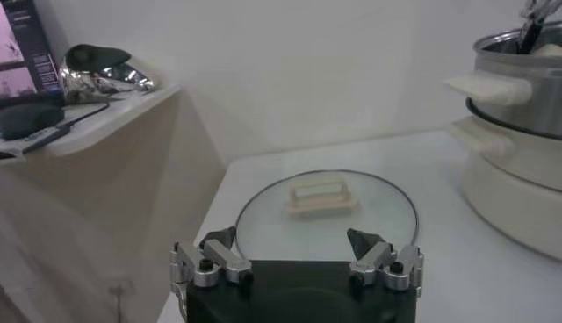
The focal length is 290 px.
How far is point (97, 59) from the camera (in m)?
0.564
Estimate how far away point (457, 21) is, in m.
0.561
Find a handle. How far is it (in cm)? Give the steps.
Pixel: (483, 140)
Edges: (454, 122), (507, 154)
Size in pixels = sqrt((507 - 454)**2 + (154 - 122)**2) = 62 px
Real size ~ 7.5 cm
Depth = focal length * real size / size in pixels = 290 * 7.5 / 62 = 35.1 cm
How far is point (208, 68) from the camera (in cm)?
63.6
